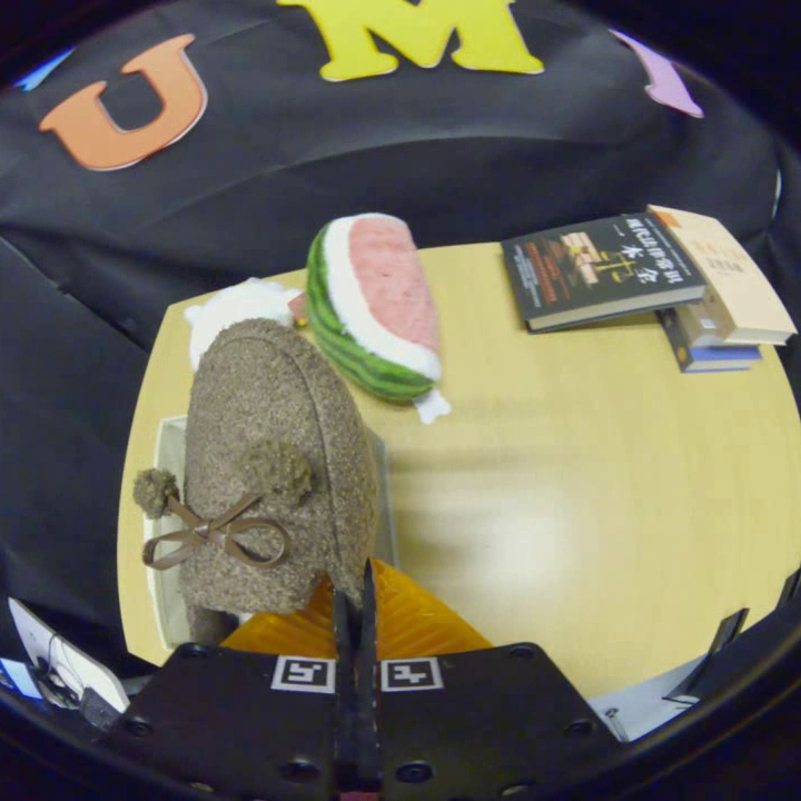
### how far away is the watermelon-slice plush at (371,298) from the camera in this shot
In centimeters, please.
approx. 37 centimeters

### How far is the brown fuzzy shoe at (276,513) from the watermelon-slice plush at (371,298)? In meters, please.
approx. 0.31 meters

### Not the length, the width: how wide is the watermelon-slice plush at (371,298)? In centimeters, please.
approx. 14 centimeters

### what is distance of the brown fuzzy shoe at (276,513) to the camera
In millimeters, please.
approx. 110 millimeters

